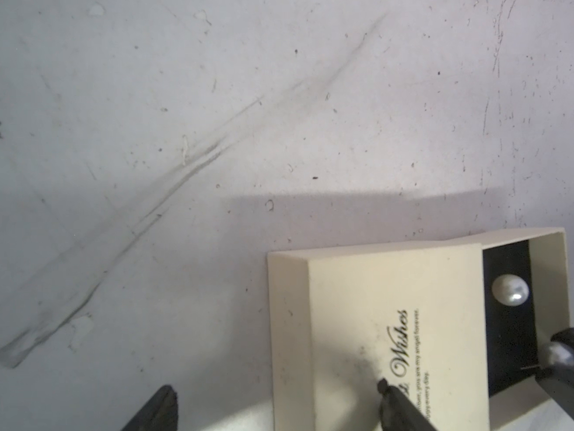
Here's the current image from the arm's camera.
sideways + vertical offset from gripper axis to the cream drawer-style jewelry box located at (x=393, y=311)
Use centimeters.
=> Move 4 cm right and 2 cm up.
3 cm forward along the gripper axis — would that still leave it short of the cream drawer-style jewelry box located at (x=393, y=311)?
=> nope
